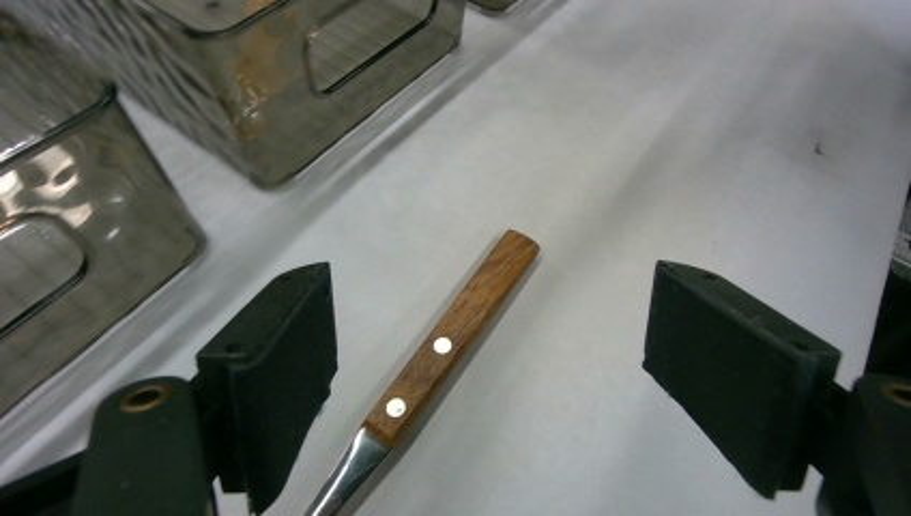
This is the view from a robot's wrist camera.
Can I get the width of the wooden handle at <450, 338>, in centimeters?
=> My estimate is 1.3 centimeters.
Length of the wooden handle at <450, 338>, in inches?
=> Around 3.8 inches long.
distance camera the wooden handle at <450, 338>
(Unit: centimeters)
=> It's about 16.7 centimeters away.
